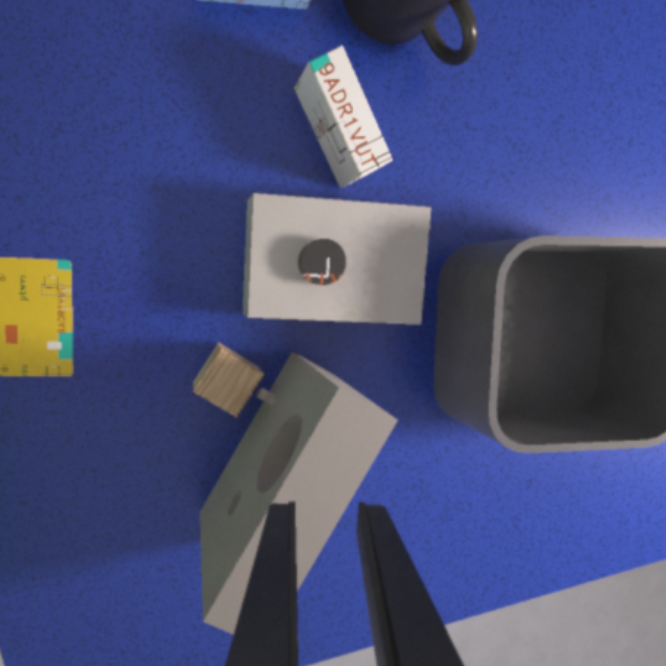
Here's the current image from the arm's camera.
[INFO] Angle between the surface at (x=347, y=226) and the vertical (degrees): 90
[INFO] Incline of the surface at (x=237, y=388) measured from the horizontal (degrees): 0
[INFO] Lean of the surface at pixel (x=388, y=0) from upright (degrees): 0
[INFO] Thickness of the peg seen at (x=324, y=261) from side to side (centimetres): 3.2
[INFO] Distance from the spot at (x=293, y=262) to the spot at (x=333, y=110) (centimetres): 10.3
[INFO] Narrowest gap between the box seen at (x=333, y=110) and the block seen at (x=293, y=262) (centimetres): 1.5
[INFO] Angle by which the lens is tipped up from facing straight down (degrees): 16
